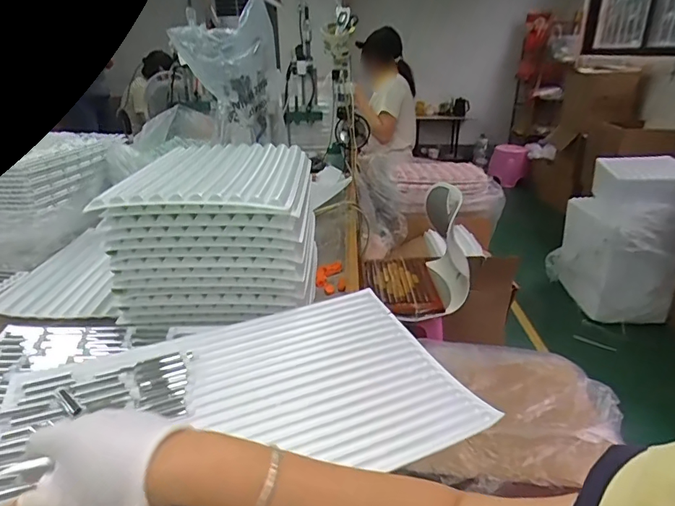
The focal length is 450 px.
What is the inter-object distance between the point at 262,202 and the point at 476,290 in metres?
1.356

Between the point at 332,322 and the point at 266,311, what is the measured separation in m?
0.147

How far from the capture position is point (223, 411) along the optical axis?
1.680 ft

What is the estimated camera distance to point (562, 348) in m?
2.094

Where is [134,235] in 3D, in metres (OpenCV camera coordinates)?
(-0.317, -0.028, 0.704)

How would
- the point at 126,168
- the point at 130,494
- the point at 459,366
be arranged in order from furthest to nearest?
the point at 126,168 > the point at 459,366 > the point at 130,494

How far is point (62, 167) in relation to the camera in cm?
118.3

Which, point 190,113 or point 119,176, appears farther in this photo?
point 190,113

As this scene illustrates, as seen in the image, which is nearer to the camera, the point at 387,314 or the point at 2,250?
the point at 387,314

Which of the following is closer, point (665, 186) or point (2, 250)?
point (2, 250)

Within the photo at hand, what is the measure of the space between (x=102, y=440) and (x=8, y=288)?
0.844 meters

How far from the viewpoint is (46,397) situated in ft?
1.722

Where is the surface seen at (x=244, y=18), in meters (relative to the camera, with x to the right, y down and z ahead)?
(-0.204, -0.514, 0.989)

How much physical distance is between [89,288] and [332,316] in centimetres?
55.5

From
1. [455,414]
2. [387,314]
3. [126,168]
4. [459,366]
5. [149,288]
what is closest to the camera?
[455,414]

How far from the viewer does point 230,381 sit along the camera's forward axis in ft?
1.832

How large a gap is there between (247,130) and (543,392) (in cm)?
90.6

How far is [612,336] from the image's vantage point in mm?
2103

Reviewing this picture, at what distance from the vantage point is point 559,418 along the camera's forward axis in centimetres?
91.7

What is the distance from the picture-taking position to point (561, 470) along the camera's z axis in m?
0.808

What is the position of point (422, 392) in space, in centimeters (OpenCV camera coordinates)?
(9.8, 16.1, 52.1)

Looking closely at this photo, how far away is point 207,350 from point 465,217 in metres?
1.790

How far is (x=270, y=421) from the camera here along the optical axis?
0.497 m
